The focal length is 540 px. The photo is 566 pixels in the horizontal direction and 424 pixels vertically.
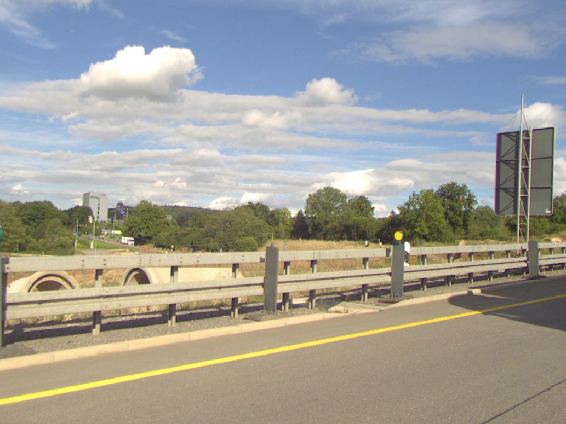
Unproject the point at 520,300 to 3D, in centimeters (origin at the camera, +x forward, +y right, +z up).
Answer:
(1253, 516, -188)

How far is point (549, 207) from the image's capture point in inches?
798

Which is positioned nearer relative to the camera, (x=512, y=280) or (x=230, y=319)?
(x=230, y=319)

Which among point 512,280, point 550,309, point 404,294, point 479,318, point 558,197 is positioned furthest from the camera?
point 558,197

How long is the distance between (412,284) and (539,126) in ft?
30.4

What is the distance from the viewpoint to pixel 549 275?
59.7 ft

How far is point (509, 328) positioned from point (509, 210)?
1331 centimetres

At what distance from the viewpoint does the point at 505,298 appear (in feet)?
42.5

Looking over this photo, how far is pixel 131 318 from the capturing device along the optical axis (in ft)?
29.1

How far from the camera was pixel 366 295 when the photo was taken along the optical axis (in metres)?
12.4

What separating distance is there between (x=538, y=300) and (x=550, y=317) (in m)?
2.73

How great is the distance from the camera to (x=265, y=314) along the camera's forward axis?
890cm

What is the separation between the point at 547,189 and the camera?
20384 mm

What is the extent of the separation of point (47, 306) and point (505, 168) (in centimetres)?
1883

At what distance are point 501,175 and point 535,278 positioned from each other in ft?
17.7

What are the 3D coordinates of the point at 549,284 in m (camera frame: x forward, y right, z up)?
(16.50, 7.61, -2.02)

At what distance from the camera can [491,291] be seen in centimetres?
1431

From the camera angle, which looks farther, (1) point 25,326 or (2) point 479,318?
(2) point 479,318

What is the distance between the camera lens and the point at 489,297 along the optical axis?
13.1 metres

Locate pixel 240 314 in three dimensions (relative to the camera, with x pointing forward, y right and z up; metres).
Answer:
(9.54, -0.77, -1.74)

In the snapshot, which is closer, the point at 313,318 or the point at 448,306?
the point at 313,318

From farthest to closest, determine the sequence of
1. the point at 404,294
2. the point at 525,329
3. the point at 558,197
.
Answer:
the point at 558,197 > the point at 404,294 > the point at 525,329

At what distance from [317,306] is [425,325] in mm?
2512
